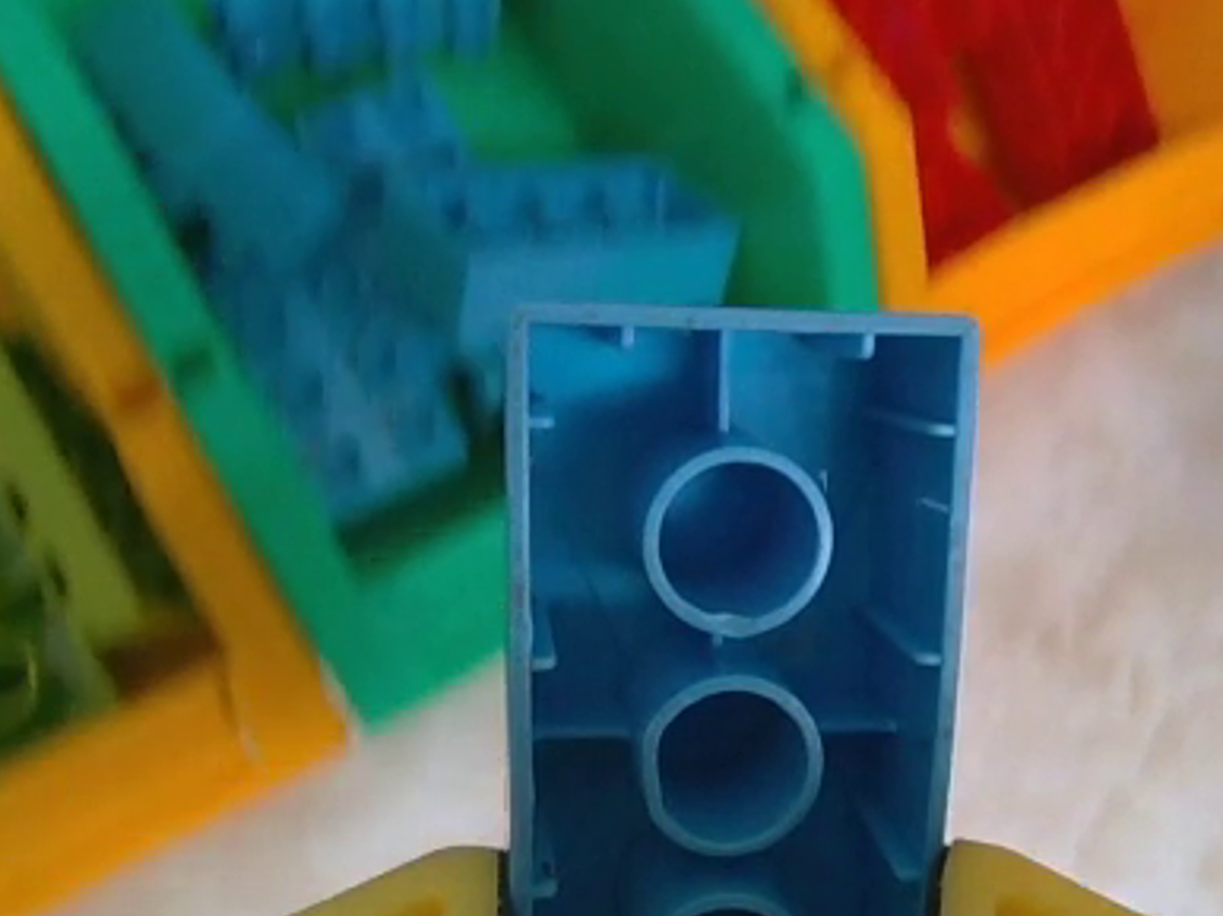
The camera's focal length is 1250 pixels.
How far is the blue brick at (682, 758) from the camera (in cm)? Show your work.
Actual size ≈ 3.0 cm
Edges: (510, 758), (947, 760)
Apparent size = √((947 - 510)² + (760 - 758)²) = 437 px
Depth = focal length · actual size / apparent size = 1250 · 3.0 / 437 = 8.6 cm
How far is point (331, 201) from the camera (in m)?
0.24
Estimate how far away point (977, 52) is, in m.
0.30
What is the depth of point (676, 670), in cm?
8.7
